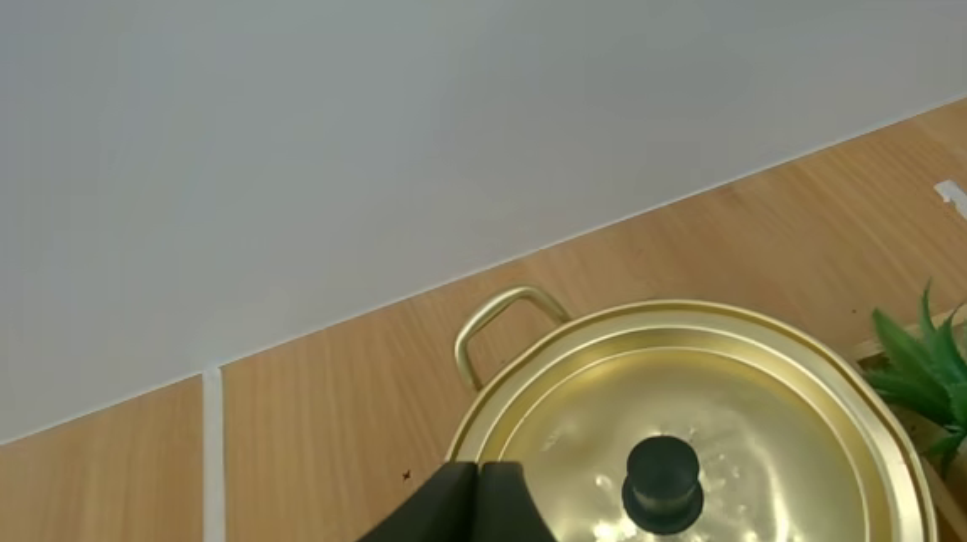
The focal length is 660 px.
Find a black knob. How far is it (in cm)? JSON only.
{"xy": [662, 482], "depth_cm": 22.0}
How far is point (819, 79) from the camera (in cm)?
37.5
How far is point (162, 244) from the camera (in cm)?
33.9
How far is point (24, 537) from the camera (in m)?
0.378
